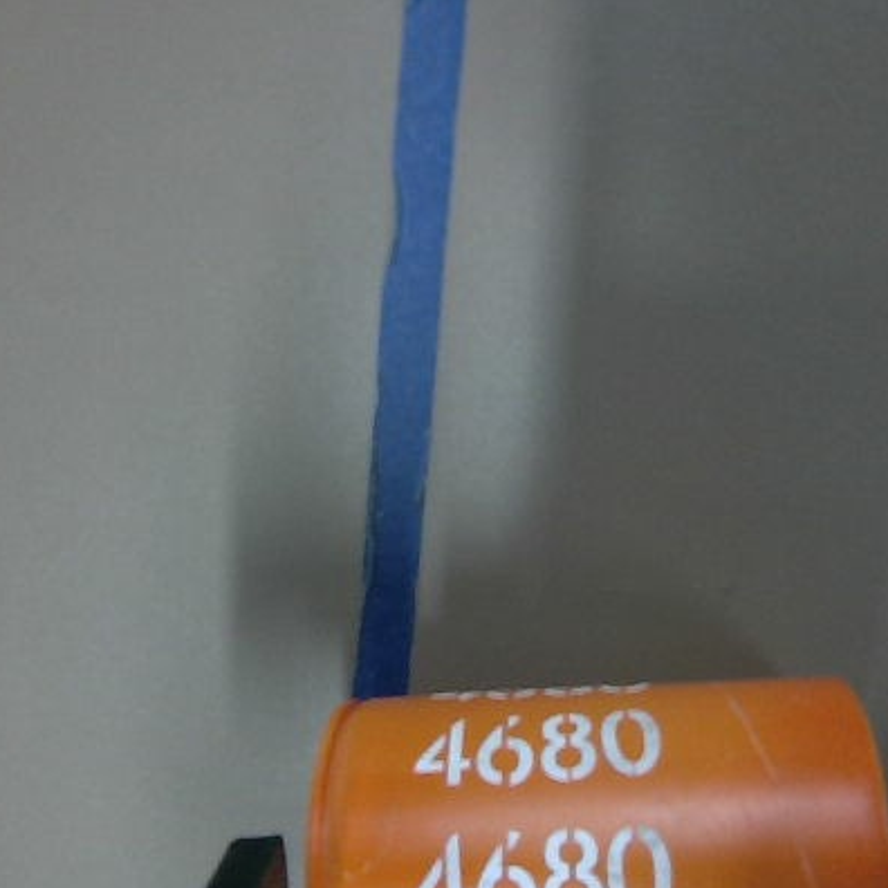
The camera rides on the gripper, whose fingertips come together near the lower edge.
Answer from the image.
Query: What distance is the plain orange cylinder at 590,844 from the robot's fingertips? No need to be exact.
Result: 22mm
